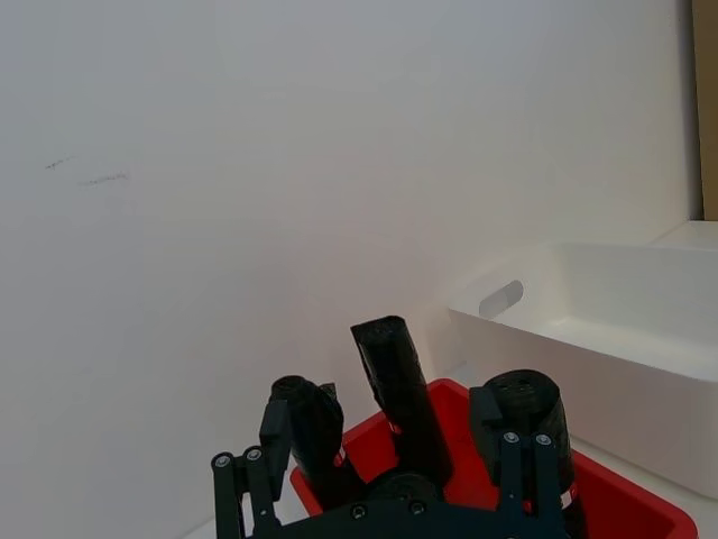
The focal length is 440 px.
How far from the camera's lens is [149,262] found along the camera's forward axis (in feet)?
1.318

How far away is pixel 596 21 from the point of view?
62.2cm

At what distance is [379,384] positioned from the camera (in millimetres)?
372

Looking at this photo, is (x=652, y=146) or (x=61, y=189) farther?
(x=652, y=146)

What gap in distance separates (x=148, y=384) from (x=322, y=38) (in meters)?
0.380

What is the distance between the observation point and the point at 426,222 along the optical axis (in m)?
0.534

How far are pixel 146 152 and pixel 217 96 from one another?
8.3 centimetres

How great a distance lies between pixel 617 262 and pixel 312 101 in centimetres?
38.7

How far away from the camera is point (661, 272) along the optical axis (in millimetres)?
468

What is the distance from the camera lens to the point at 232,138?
1.385 feet

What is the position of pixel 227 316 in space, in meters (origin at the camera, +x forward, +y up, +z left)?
(0.439, -0.053, 0.133)

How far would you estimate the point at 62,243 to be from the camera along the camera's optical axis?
0.370 metres

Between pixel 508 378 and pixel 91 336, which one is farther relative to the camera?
pixel 91 336

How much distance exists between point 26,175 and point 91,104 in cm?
7.7

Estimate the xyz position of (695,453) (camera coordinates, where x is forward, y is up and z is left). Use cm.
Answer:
(31.3, -13.6, -23.9)

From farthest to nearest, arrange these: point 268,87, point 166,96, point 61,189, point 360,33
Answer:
point 360,33 → point 268,87 → point 166,96 → point 61,189

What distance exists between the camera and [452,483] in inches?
15.94

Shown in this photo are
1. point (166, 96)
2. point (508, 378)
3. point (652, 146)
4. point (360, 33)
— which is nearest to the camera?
point (508, 378)

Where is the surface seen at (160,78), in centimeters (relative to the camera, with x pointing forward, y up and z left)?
(38.8, 16.4, 17.7)

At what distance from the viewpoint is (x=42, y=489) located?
384 millimetres

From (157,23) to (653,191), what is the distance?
0.762 meters

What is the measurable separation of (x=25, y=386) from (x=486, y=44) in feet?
1.972

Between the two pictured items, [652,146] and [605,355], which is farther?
[652,146]
